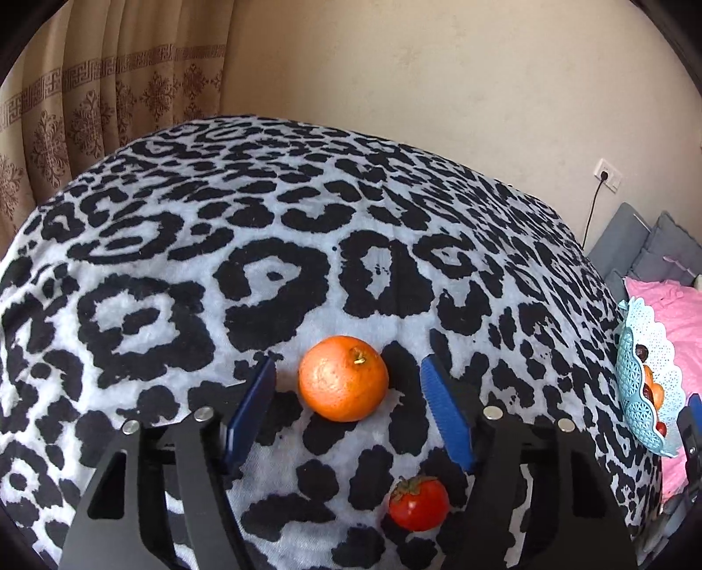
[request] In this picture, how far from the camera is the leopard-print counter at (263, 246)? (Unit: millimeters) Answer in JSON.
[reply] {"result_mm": 172}
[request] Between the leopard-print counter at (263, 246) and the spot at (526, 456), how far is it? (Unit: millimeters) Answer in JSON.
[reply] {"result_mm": 177}
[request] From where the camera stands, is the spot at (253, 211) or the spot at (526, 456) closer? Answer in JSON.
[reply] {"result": "spot at (526, 456)"}
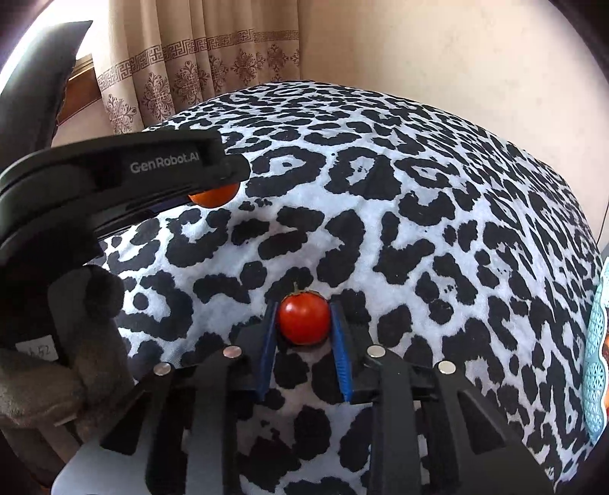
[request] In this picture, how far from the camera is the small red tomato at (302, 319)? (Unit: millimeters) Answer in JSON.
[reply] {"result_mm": 108}
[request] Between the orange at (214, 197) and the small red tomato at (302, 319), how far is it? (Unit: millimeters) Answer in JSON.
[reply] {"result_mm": 92}
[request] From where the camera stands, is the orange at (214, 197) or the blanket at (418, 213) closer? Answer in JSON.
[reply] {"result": "orange"}
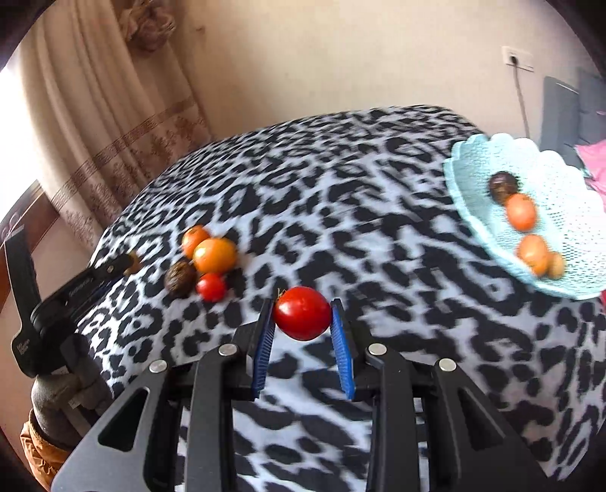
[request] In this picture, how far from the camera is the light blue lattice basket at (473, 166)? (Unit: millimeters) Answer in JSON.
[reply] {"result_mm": 193}
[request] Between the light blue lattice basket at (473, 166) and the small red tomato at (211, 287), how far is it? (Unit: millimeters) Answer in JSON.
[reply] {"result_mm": 302}
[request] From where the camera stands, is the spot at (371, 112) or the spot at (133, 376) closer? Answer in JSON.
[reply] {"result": "spot at (133, 376)"}
